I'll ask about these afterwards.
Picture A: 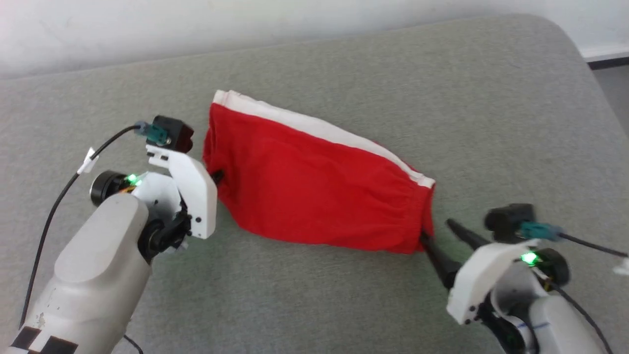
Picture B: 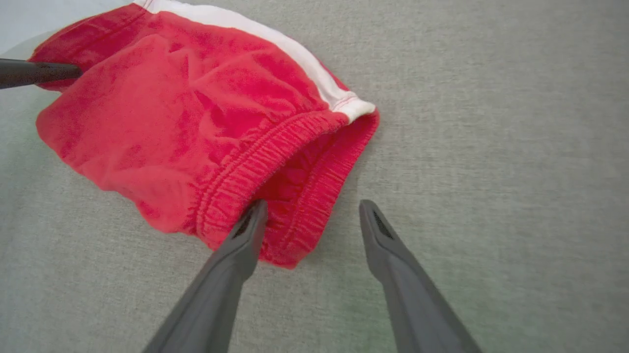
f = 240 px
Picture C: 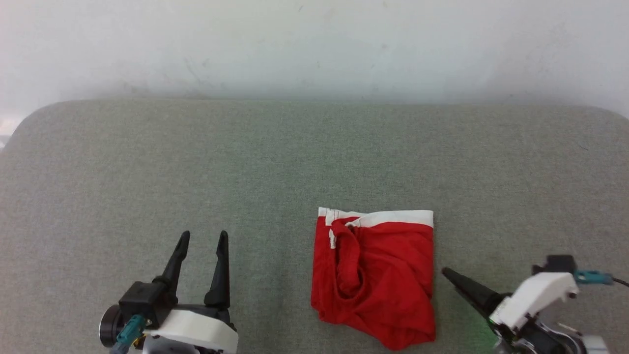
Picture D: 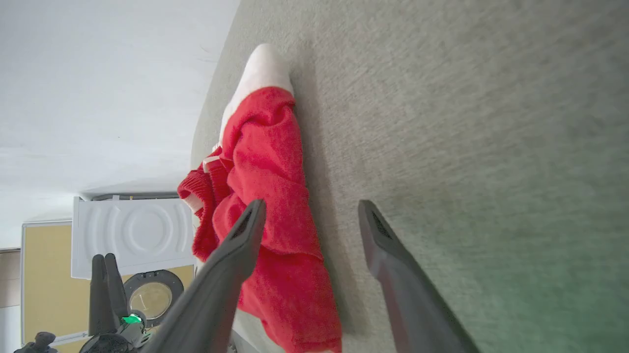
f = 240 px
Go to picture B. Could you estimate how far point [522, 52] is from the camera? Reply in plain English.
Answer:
The distance from the camera to point [522, 52] comes out to 0.15 m.
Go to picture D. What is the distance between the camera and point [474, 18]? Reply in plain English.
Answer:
The range from the camera to point [474, 18] is 0.07 m.
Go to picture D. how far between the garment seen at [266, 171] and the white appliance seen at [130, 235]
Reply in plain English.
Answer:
Taking depth into account, the garment seen at [266, 171] and the white appliance seen at [130, 235] are 1.71 m apart.
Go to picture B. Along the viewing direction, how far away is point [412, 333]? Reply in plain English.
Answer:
The distance from the camera to point [412, 333] comes out to 0.06 m.
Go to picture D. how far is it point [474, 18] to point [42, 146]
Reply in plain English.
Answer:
Point [474, 18] and point [42, 146] are 1.27 m apart.
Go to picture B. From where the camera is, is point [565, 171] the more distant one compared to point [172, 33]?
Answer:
No.
